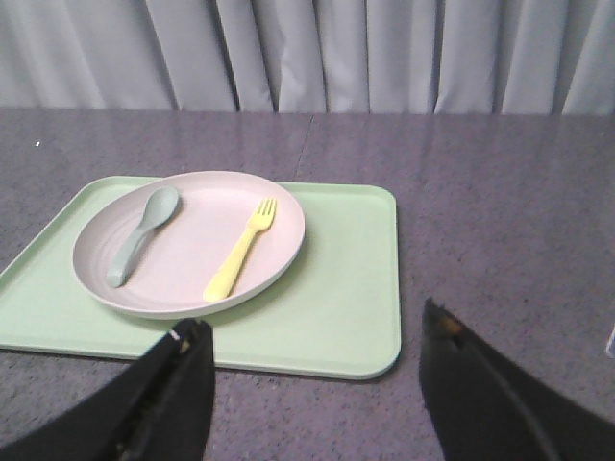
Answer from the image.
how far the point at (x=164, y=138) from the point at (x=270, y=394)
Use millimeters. 477 millimeters
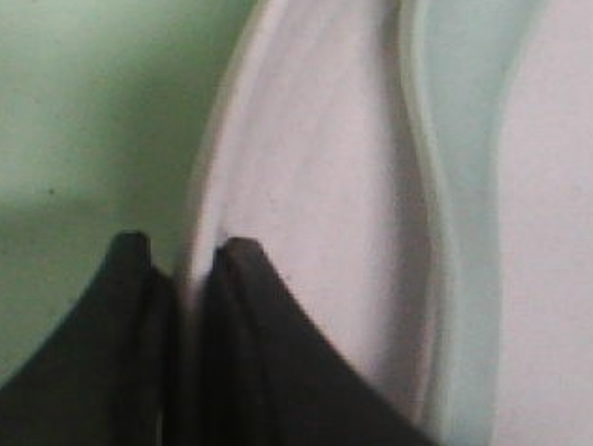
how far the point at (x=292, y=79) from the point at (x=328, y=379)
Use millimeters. 75 millimeters
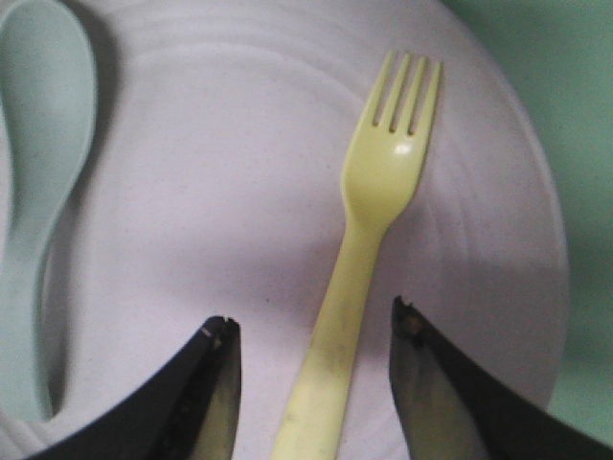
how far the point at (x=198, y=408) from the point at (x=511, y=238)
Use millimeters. 112 millimeters
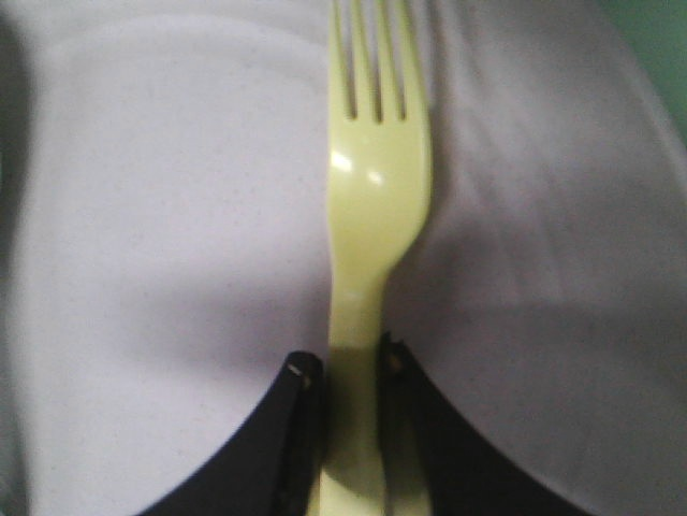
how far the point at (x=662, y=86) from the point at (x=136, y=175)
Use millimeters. 120 millimeters
